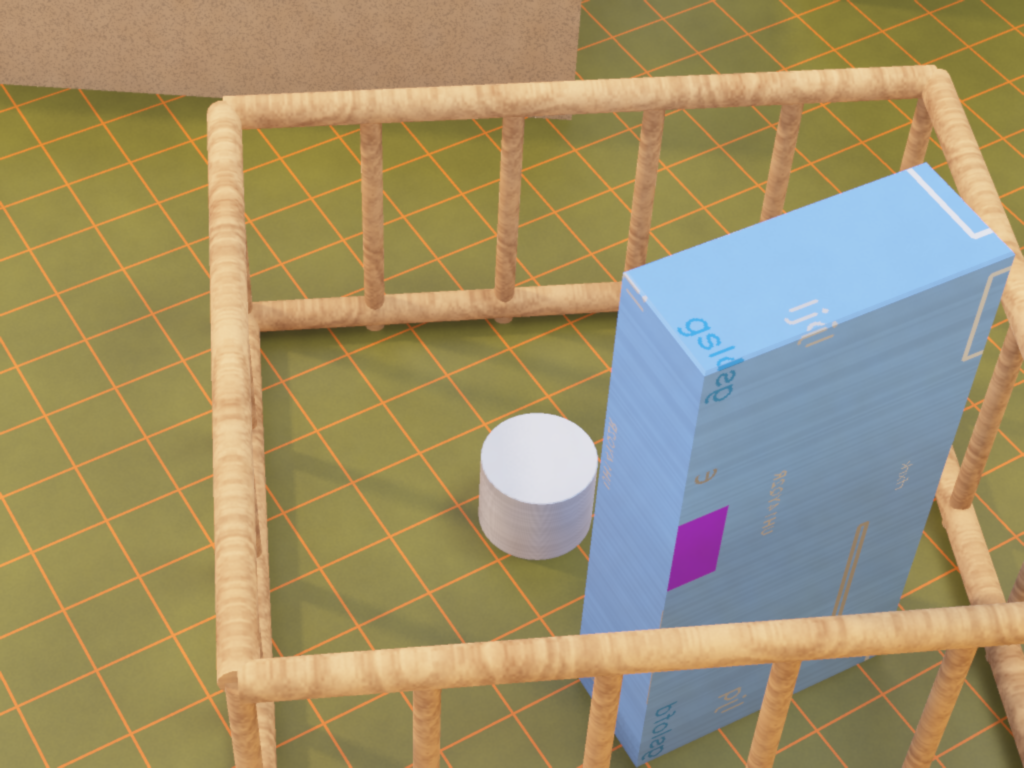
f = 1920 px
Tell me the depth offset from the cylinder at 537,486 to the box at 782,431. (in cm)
-13.5cm.

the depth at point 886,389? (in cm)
51.1cm.

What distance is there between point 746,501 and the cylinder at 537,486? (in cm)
13.0cm.

